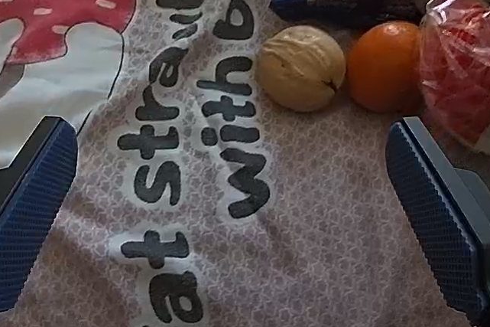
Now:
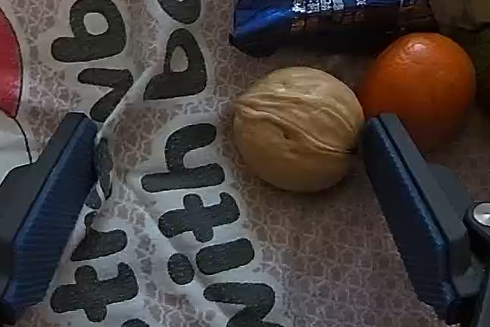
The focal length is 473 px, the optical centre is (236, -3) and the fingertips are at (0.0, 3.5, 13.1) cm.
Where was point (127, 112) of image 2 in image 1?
[197, 40]
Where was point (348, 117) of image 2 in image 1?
[325, 59]
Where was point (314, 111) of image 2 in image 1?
[301, 51]
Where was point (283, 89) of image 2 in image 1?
[287, 37]
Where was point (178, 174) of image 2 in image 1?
[221, 84]
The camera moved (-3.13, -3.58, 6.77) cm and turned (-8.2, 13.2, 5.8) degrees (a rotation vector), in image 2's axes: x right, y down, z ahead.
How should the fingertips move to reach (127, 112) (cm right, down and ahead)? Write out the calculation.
Match in image 1: (197, 40)
Lens distortion: small
Corrected for the turn = (197, 40) rotated by (8.2, -13.2, -5.8) degrees = (85, -18)
Shift in y = -18 - 112 = -130 px
Pixels from centre = -18 - (-3) = -15 px
Depth = (focal length * move down - pixels from centre * move ahead) / shift = (473 * (-3.58) - (-15) * 6.77) / (-130) = (-1693.34 - (-101.55)) / (-130) = -1591.79 / (-130) = 12.2 cm
Right of the camera ~ -2.9 cm
Down from the camera ~ 3.1 cm
From the fingertips = (right, down, depth) - fingertips = (-2.9, 3.1, 12.2) - (0.0, 3.5, 13.1) = (-2.9, -0.4, -0.9) cm
Between the fingers? maybe
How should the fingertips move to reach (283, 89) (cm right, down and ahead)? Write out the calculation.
Match in image 1: (287, 37)
Lens distortion: small
Corrected for the turn = (287, 37) rotated by (8.2, -13.2, -5.8) degrees = (178, -31)
Shift in y = -31 - 89 = -120 px
Pixels from centre = -31 - (-3) = -28 px
Depth = (focal length * move down - pixels from centre * move ahead) / shift = (473 * (-3.58) - (-28) * 6.77) / (-120) = (-1693.34 - (-189.56)) / (-120) = -1503.78 / (-120) = 12.5 cm
Right of the camera = (x - centre x) * depth / focal length = (283 - 236) * 12.5 / 473 = 1.2 cm
Down from the camera = (y - centre y) * depth / focal length = (89 - (-3)) * 12.5 / 473 = 2.4 cm
From the fingertips = (right, down, depth) - fingertips = (1.2, 2.4, 12.5) - (0.0, 3.5, 13.1) = (1.2, -1.1, -0.6) cm
Between the fingers? maybe
